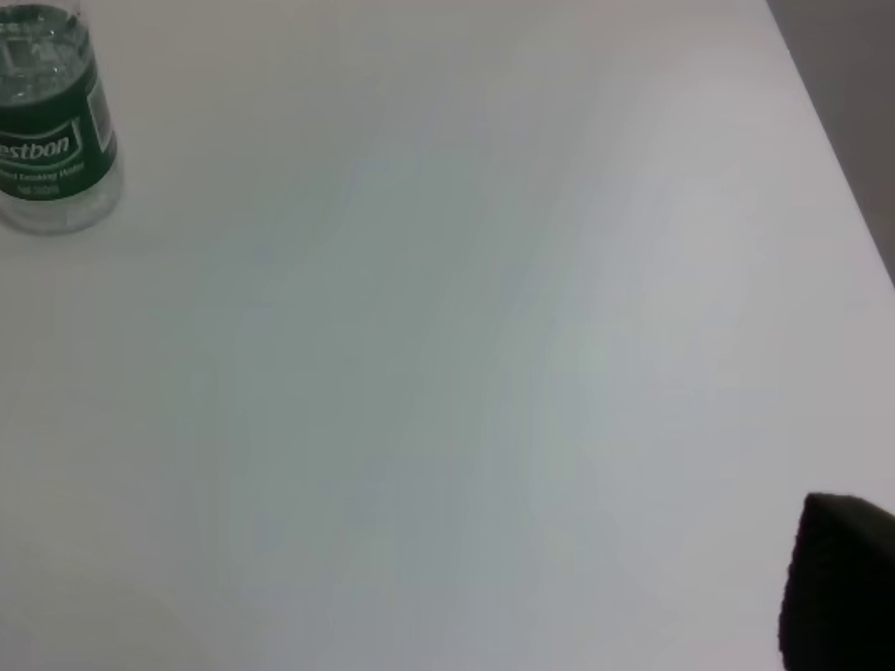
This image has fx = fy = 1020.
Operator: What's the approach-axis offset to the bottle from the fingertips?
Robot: 282 millimetres
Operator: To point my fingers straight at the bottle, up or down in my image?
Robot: up
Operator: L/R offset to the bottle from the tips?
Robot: left: 121 millimetres
